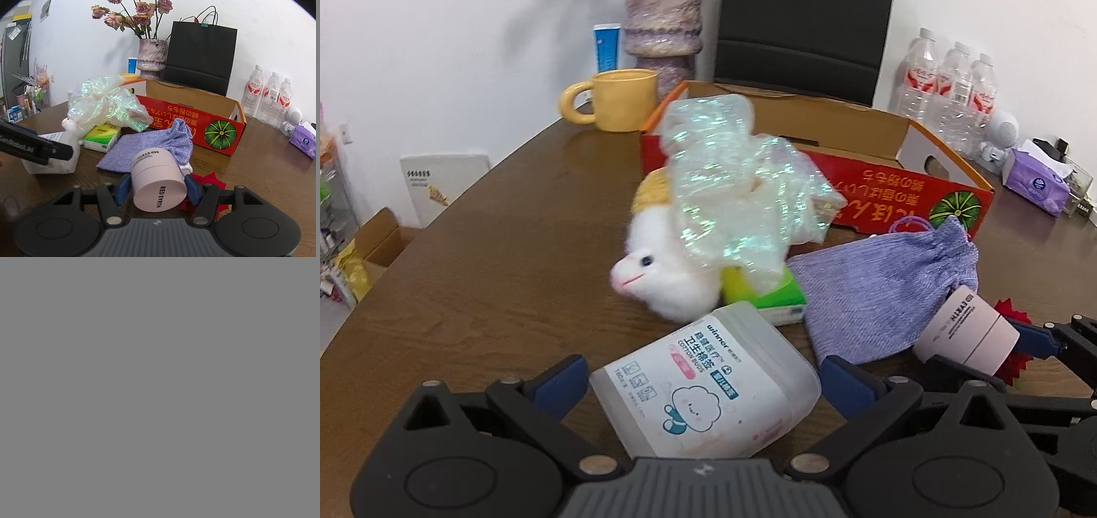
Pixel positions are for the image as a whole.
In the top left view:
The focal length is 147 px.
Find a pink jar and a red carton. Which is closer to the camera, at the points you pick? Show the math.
Pink jar: at (158, 178), depth ~ 11.3 cm
Red carton: at (197, 122), depth ~ 25.8 cm
Compare the depths: 11.3 < 25.8
Closer: pink jar
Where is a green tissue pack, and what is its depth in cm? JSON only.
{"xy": [102, 136], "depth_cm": 23.6}
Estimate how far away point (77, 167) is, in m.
0.194
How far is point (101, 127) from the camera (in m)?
0.260
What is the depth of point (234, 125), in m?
0.229
